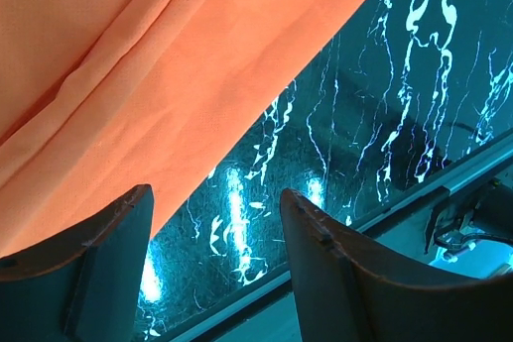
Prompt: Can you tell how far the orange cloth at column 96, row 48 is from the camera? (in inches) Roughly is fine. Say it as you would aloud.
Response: six inches

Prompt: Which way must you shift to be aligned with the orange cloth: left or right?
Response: left

